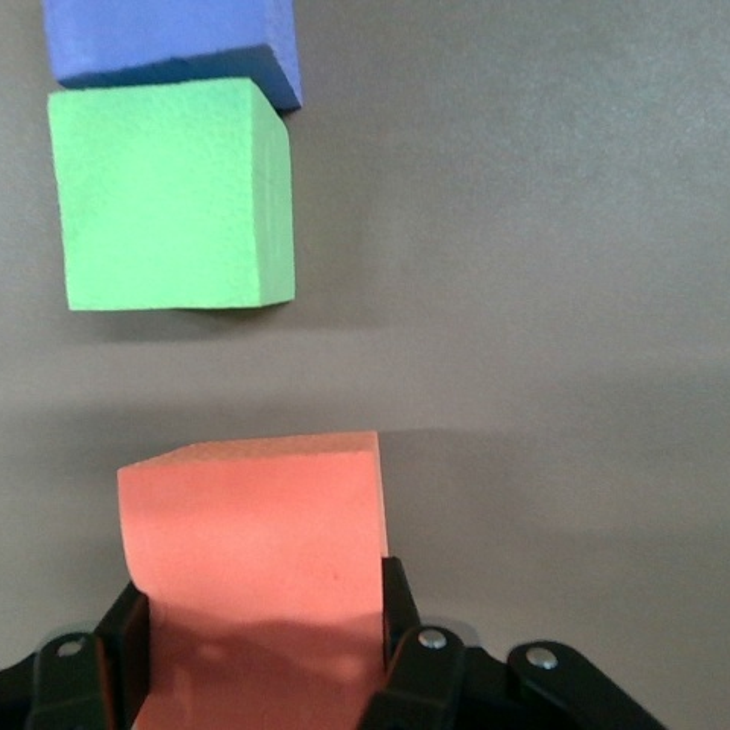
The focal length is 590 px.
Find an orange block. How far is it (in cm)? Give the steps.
Pixel: (254, 539)
Opposite edges: (150, 595), (379, 578)
Size in the image = sqrt((379 - 150)^2 + (595 - 578)^2) = 230 px
True size ≈ 5.1 cm
Distance = focal length * true size / size in the image = 590 * 5.1 / 230 = 13.1 cm
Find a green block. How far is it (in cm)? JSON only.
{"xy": [174, 174], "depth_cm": 15.3}
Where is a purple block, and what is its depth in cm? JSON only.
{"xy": [102, 41], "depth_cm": 15.1}
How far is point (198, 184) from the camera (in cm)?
15.2
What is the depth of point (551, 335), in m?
0.205
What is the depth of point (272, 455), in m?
0.133
